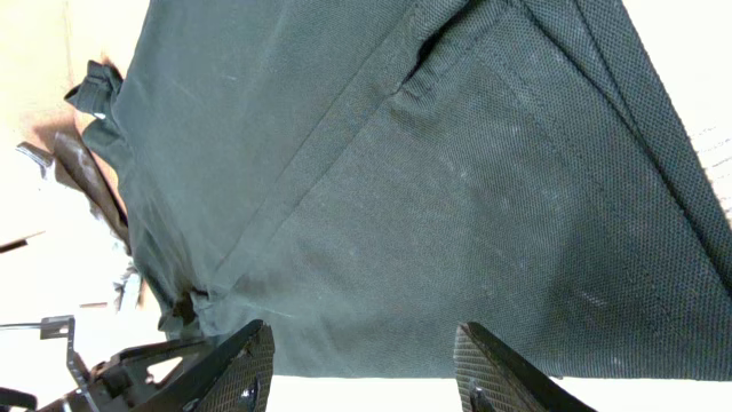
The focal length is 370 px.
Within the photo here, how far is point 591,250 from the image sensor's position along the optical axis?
0.124 m

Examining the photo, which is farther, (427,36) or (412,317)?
(412,317)

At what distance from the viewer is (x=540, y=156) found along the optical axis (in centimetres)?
12.6

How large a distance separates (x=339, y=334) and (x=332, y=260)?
0.058 metres

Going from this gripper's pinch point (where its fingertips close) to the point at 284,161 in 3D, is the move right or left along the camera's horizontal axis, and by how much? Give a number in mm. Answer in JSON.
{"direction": "left", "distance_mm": 49}

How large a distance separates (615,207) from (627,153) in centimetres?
1.7

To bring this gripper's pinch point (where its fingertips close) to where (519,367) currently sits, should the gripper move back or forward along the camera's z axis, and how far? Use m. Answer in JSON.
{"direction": "back", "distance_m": 0.028}

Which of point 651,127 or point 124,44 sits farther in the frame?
point 124,44

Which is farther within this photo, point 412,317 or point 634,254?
point 412,317

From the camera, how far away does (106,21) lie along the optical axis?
36.7 centimetres

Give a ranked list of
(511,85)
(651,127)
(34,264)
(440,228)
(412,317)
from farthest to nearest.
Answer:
(34,264)
(412,317)
(440,228)
(511,85)
(651,127)

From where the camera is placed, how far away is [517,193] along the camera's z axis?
136mm

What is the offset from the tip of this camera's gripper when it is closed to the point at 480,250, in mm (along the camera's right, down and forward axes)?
(49, -16, 59)

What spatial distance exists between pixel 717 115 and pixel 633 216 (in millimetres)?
33

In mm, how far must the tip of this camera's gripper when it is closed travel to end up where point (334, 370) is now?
199

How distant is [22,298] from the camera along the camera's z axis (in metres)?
0.872

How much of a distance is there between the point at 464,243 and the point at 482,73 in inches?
2.70

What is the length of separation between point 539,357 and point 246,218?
22.3cm

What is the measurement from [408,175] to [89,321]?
35.9cm

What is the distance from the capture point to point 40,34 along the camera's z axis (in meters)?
0.469

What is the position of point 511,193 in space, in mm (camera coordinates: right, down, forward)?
(55, -4, 137)

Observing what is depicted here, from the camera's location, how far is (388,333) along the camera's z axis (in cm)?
21.4

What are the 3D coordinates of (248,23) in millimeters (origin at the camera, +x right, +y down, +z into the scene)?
(-66, -104, 212)

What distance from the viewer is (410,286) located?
190mm

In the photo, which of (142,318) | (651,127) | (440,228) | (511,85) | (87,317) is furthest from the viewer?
(142,318)

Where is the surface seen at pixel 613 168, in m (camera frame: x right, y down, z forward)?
(0.076, -0.011, 0.112)

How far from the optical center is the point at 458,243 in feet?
0.528
